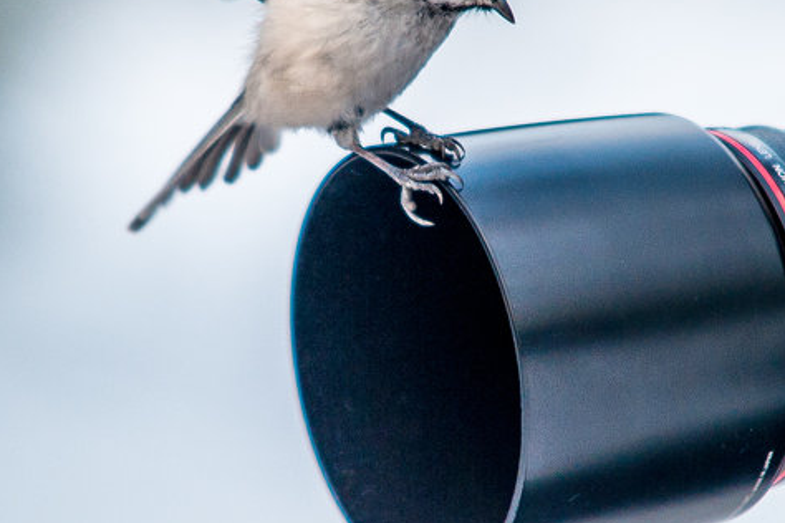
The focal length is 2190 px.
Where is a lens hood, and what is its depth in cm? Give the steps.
Position in the image: (545, 346)
Opposite edges: (303, 412), (784, 278)
Apparent size = √((784 − 303)² + (412 − 278)²) = 499 px
True size ≈ 10.7 cm
Depth = focal length × true size / apparent size = 2190 × 10.7 / 499 = 47.0 cm
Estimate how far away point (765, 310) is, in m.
0.489
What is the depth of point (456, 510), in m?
0.464
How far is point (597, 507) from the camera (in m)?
0.457
